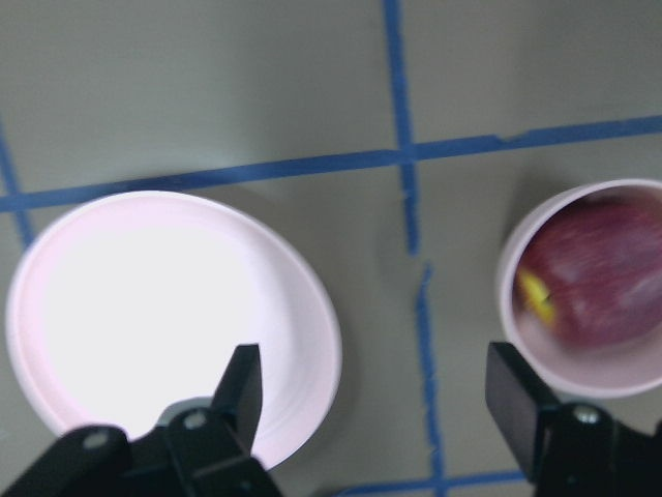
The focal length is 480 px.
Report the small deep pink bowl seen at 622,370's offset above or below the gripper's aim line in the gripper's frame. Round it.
down: 0.05 m
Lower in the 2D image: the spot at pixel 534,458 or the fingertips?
the spot at pixel 534,458
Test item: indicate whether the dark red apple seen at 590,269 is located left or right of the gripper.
right
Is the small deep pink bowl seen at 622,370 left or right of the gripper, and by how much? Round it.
right: 0.15 m
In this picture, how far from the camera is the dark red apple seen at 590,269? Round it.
0.24 m
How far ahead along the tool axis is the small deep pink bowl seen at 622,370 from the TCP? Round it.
0.11 m
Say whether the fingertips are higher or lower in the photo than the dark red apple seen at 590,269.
lower
